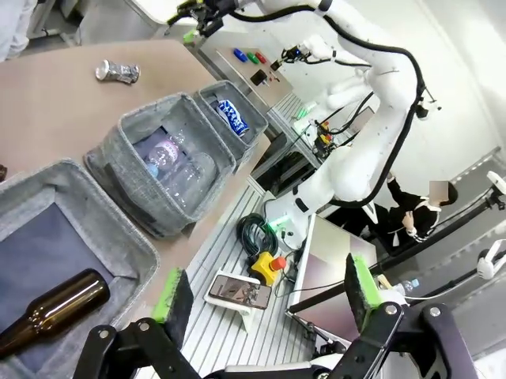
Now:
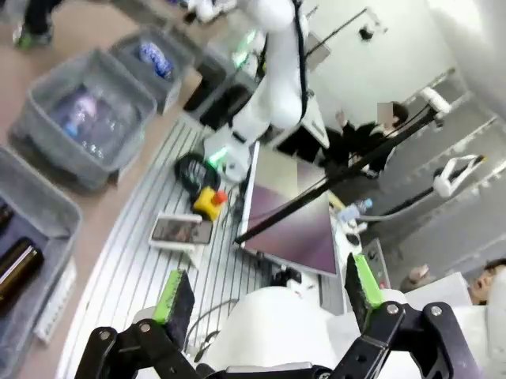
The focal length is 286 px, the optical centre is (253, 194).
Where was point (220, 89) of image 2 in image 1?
[279, 154]
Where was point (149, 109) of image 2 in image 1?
[227, 165]
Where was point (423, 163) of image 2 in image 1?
[465, 245]
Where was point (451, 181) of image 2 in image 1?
[494, 263]
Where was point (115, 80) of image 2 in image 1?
[197, 130]
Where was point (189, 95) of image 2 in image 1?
[259, 157]
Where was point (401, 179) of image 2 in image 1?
[441, 261]
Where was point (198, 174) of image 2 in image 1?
[257, 237]
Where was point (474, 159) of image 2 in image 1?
out of view
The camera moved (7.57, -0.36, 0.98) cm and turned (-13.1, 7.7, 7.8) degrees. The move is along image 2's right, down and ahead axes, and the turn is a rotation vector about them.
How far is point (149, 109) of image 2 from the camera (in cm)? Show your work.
Match in image 1: (227, 165)
Lens distortion: too large to triangulate
Depth by eye ≈ 62.9 cm
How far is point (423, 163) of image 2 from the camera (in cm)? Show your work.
Match in image 1: (465, 245)
Lens distortion: too large to triangulate
Depth by eye ≈ 283.4 cm
